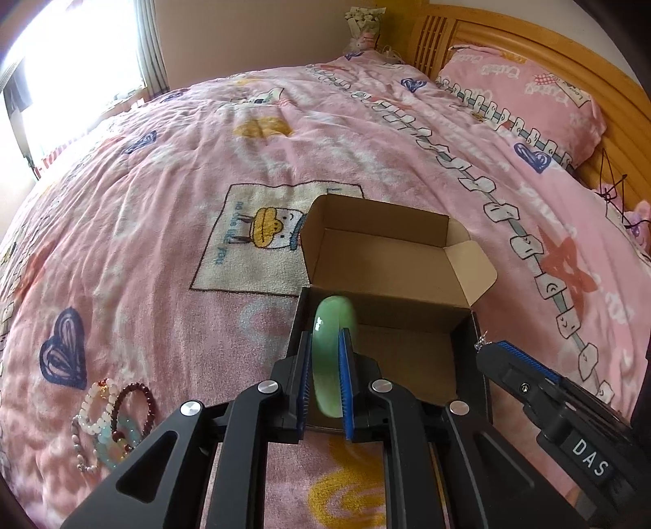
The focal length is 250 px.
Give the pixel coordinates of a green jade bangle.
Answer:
(331, 346)

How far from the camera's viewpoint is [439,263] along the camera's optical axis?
24.2 centimetres

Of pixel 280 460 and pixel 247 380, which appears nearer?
pixel 280 460

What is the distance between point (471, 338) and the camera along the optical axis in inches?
7.08

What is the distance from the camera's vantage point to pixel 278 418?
0.071 m

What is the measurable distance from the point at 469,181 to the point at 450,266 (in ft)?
0.666

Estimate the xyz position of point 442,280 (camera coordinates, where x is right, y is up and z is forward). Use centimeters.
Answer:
(11.4, 0.0, 22.2)

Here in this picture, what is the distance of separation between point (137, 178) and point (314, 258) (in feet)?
1.362

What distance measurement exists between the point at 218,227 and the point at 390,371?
0.241 m

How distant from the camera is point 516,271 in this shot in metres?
0.245

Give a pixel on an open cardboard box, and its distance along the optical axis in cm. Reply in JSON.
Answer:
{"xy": [407, 358], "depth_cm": 19.9}

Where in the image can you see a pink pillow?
(525, 93)

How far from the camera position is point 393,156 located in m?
0.361

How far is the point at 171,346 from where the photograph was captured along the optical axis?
192mm

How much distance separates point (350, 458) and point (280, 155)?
1.348 feet

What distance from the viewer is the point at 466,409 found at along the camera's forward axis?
6.2 cm

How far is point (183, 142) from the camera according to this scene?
424mm

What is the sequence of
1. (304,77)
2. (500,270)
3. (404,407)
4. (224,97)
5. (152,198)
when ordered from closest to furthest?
(404,407) → (500,270) → (152,198) → (224,97) → (304,77)

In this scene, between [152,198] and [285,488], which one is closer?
[285,488]

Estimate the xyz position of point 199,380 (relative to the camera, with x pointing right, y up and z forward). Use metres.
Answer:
(-0.105, -0.084, 0.180)
